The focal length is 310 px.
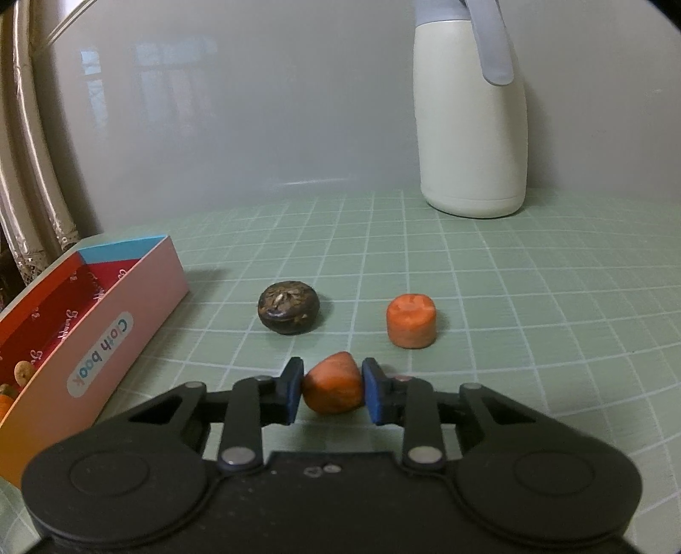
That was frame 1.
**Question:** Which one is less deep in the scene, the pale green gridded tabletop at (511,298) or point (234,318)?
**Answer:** the pale green gridded tabletop at (511,298)

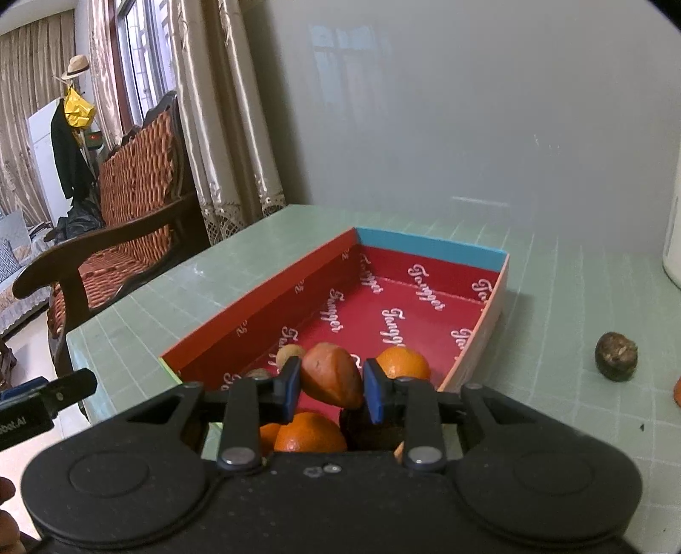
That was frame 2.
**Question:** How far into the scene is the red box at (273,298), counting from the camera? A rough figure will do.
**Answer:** around 0.27 meters

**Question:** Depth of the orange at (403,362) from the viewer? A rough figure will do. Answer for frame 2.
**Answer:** around 0.19 meters

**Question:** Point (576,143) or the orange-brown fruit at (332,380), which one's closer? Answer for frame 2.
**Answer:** the orange-brown fruit at (332,380)

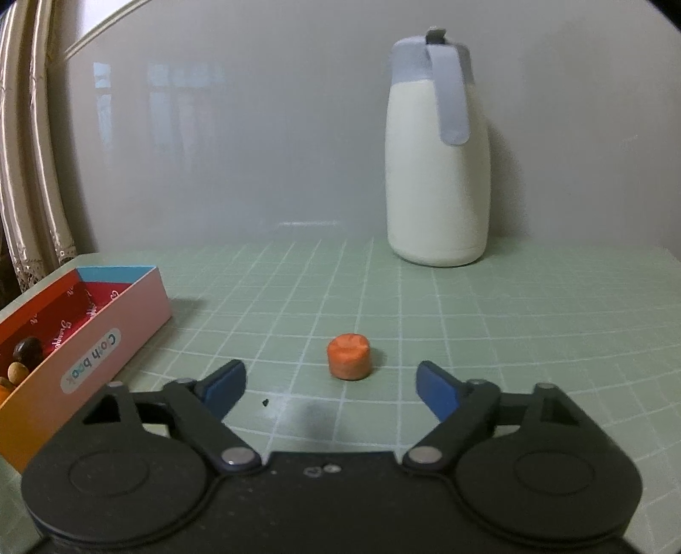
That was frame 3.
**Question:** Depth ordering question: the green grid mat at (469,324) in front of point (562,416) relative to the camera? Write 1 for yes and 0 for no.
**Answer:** 0

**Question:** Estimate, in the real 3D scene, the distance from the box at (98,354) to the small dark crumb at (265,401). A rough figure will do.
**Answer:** around 0.15 meters

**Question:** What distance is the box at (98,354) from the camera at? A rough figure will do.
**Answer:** around 0.21 meters

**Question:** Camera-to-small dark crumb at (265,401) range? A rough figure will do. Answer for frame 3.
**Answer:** around 0.20 meters

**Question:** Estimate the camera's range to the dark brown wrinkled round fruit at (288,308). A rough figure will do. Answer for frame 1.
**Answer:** around 0.20 meters

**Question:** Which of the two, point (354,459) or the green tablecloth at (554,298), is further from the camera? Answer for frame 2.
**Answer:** the green tablecloth at (554,298)

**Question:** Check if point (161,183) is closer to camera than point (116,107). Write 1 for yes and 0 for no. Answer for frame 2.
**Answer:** 1

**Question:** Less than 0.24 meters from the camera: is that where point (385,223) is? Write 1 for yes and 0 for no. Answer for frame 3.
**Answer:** 0

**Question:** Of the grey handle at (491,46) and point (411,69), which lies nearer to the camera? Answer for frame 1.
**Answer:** the grey handle at (491,46)

